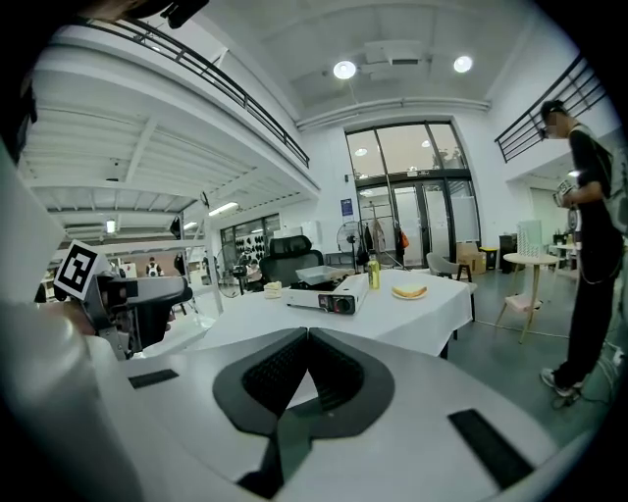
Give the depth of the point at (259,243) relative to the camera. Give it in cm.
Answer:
Approx. 516.4 cm
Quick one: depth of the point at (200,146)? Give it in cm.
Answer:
Approx. 154.3 cm
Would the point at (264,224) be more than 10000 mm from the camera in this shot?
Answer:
No
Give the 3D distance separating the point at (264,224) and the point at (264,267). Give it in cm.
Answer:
Approx. 431.8 cm
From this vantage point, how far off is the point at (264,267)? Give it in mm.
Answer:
Approx. 1063 mm
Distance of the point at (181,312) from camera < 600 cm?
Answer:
Yes
